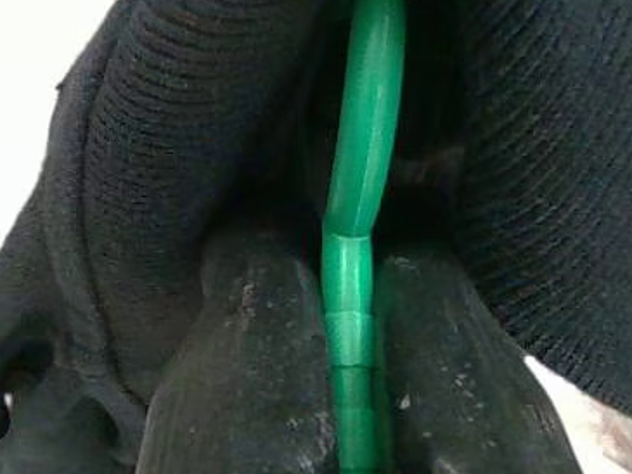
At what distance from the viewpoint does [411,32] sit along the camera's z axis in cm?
7.2

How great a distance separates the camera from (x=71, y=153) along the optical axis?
0.280 feet

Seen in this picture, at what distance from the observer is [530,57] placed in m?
0.066

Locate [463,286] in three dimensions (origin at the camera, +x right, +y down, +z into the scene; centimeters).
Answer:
(1.5, 0.5, 7.3)

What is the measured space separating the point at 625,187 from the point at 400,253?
0.080 ft

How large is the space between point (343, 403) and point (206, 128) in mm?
34

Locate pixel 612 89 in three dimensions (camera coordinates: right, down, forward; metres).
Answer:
(0.029, -0.015, 0.069)

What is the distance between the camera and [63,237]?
9.5 cm

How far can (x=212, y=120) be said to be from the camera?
3.10 inches

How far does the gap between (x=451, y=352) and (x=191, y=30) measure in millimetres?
41

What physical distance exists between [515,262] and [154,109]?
43 mm

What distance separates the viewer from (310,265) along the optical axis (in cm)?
7.6

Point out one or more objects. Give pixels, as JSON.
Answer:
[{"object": "green hanger", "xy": [366, 128]}]

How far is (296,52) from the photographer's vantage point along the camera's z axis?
7.5cm

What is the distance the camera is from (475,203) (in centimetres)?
7.6

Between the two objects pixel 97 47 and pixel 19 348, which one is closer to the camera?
pixel 97 47

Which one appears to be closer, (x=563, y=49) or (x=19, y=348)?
(x=563, y=49)
